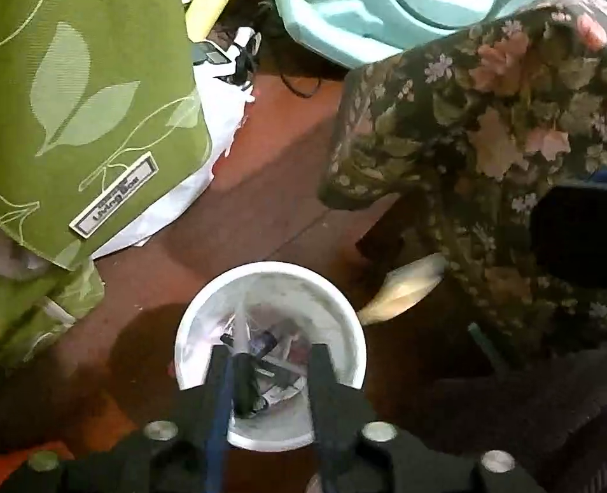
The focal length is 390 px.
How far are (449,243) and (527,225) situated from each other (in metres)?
0.099

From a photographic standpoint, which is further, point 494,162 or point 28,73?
point 494,162

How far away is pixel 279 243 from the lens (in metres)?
0.606

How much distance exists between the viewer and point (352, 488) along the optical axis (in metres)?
0.064

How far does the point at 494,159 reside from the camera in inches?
11.21

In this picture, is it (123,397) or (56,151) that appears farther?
(123,397)

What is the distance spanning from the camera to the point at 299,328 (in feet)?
1.678

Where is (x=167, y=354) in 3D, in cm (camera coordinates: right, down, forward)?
(-19.2, 15.4, 51.9)

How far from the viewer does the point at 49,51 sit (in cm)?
10.0

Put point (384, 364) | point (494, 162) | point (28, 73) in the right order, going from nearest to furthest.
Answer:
1. point (28, 73)
2. point (494, 162)
3. point (384, 364)

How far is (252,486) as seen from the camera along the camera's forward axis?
483 millimetres

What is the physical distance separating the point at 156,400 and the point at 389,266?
1.283 feet

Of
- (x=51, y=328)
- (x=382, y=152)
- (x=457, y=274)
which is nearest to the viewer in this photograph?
(x=382, y=152)

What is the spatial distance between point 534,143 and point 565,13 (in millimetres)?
103

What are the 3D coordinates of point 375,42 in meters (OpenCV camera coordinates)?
(0.145, -0.391, 0.674)

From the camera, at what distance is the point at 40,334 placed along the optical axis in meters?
0.422

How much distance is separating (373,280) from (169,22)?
524mm

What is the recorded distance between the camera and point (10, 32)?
0.269ft

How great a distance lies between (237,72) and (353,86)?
366 millimetres

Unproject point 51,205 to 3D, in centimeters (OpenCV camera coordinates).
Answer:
(-11.8, -2.0, 15.7)

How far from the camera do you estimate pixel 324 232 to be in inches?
24.64

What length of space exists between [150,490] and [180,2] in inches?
7.03

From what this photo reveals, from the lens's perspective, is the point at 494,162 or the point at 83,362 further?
the point at 83,362
